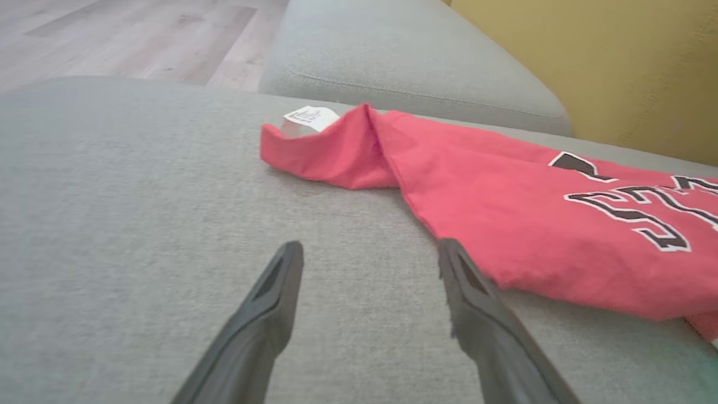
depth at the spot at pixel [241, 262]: 7.1 in.
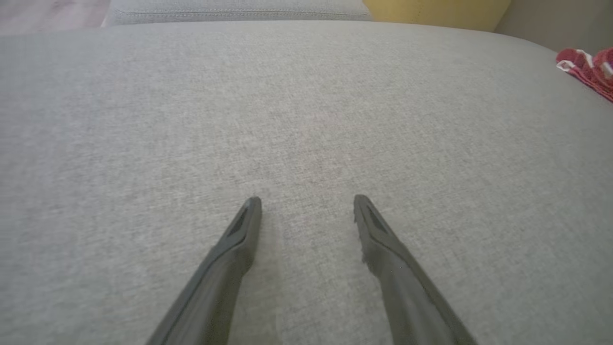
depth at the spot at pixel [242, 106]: 5.8 in.
